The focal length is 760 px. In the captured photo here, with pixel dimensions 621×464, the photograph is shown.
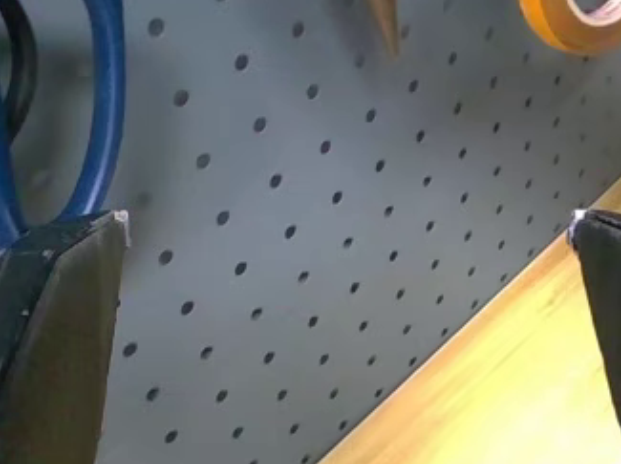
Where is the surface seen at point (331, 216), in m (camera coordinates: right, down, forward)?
(0.008, -0.006, 0.295)

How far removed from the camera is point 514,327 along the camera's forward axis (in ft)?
1.265

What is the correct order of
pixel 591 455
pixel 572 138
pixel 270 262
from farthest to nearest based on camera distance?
pixel 572 138 → pixel 591 455 → pixel 270 262

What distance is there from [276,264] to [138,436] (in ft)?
0.259

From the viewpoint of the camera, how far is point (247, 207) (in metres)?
0.263

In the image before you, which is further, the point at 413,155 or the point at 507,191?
the point at 507,191

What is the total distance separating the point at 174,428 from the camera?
285 millimetres

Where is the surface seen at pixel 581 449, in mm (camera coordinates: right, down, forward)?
(116, 93, 331)

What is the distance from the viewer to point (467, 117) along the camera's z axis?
326mm

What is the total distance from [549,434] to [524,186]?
0.391ft

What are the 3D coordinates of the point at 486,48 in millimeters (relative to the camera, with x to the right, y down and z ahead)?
(74, -78, 315)

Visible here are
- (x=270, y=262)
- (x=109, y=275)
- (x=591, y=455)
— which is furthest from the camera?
(x=591, y=455)

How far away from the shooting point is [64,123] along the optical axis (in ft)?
0.666

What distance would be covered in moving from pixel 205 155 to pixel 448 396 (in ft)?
0.612

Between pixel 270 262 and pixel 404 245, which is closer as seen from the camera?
pixel 270 262

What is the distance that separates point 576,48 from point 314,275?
138 millimetres

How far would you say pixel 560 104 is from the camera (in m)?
0.371

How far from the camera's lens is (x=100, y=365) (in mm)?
93

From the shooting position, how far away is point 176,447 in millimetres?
290

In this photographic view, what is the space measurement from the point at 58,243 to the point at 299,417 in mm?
261

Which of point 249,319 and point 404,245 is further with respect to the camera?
point 404,245

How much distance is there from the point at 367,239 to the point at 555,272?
0.462 feet

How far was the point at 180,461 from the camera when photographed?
0.294 metres
